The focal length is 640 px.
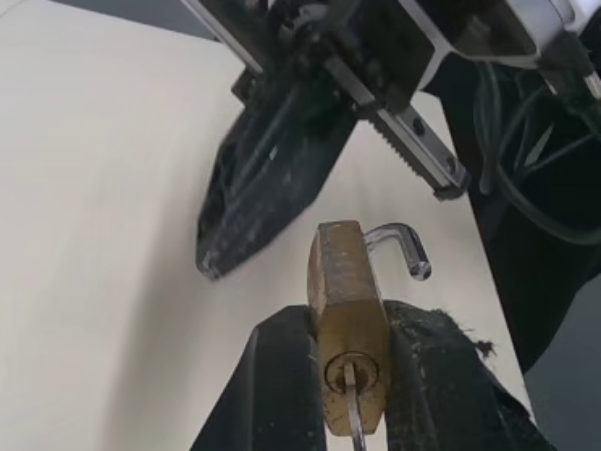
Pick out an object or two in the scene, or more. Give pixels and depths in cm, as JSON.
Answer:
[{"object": "padlock", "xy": [348, 309], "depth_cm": 9.1}]

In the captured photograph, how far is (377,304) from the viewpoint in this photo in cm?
9.3

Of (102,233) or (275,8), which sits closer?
(275,8)

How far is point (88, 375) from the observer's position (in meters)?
0.255

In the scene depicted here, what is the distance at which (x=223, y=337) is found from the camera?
11.48 inches

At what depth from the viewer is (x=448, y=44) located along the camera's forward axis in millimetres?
200

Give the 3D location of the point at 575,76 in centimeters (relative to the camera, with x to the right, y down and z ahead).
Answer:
(9.6, -5.1, 22.6)

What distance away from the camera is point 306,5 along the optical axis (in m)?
0.210

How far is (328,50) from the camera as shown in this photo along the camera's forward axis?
0.199 meters

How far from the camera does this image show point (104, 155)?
15.82 inches

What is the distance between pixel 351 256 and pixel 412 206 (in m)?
0.332

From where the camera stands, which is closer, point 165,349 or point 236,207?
point 236,207

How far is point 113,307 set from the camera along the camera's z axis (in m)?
0.291

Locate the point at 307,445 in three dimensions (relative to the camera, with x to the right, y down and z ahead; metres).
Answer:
(0.001, 0.022, 0.063)

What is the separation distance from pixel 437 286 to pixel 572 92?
146 millimetres

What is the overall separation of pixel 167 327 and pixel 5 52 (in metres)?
0.320

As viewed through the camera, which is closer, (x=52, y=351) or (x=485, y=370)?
(x=485, y=370)

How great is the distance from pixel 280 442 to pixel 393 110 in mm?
163
